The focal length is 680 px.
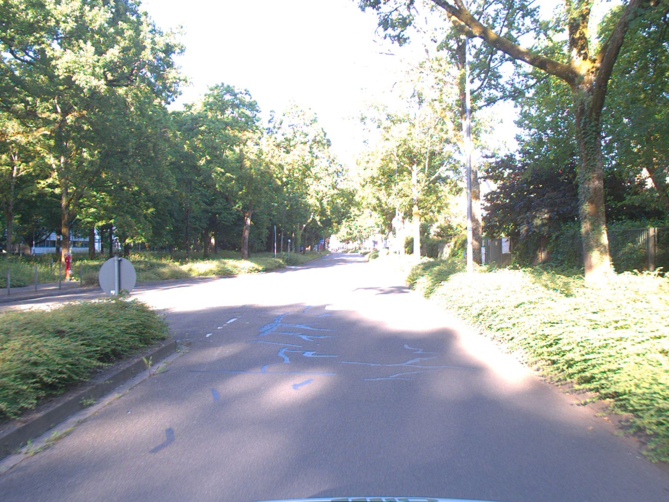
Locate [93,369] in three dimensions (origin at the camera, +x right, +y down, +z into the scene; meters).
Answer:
(-2.58, 1.21, 7.31)

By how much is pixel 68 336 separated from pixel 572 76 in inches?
338

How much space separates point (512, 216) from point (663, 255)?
12238 mm

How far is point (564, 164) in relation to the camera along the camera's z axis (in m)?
25.3

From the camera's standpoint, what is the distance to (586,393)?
7.01m

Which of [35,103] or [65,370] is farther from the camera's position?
[35,103]

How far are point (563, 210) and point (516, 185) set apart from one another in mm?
3821

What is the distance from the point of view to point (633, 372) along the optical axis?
602 cm

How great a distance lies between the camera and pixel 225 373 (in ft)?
26.5

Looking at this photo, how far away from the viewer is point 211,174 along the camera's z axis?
50.1m

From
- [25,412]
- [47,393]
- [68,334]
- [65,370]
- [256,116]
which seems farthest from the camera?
[256,116]

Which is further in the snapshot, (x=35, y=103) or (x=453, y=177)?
(x=453, y=177)

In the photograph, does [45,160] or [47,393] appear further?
[45,160]

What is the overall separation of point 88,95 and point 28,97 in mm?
4195

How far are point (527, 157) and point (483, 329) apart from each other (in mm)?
17420

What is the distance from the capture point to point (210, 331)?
1201cm

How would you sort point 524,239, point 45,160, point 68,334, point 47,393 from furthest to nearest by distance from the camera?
point 45,160 → point 524,239 → point 68,334 → point 47,393

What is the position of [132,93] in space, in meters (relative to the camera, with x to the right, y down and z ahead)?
(-8.59, -6.36, 28.82)

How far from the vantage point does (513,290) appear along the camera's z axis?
1153cm

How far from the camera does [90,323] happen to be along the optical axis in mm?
8123

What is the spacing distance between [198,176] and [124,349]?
1584 inches

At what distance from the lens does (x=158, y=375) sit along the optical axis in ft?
26.2

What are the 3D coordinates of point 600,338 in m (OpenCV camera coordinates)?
(2.68, 0.84, 6.75)
